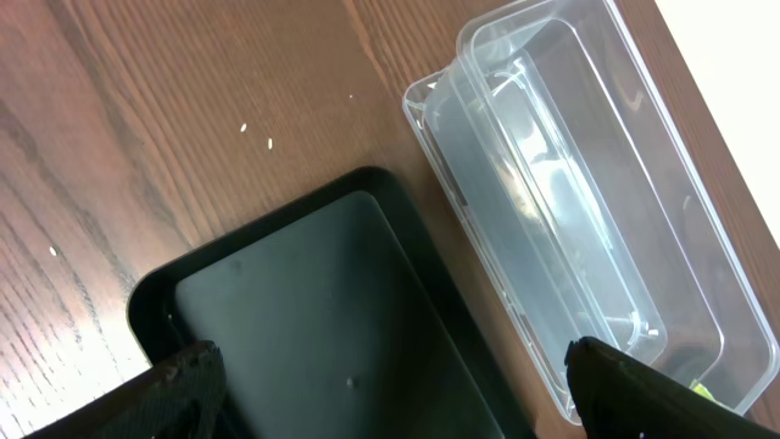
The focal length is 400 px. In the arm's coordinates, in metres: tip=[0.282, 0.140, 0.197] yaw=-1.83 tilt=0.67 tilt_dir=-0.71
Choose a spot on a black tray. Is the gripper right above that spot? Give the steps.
Black tray: pixel (318, 293)
Where the gripper would land: (298, 301)
Gap right in the image ≈ 0.014 m
Gap up in the image ≈ 0.006 m
Image right, in the arm's axes = (cos(yaw), sin(yaw)) = (cos(-1.83), sin(-1.83)) = (-0.256, -0.967)
Image up, in the arm's axes = (-sin(yaw), cos(yaw)) = (0.967, -0.256)
Move = gap right * image right + gap up * image up = 0.014 * (-0.256, -0.967) + 0.006 * (0.967, -0.256) = (0.002, -0.015) m
New position = tip + move = (0.282, 0.140) + (0.002, -0.015) = (0.284, 0.125) m
Length of the move = sqrt(0.002^2 + (-0.015)^2) = 0.015 m
Lined up (within 0.02 m)? 0.015 < 0.02, so yes
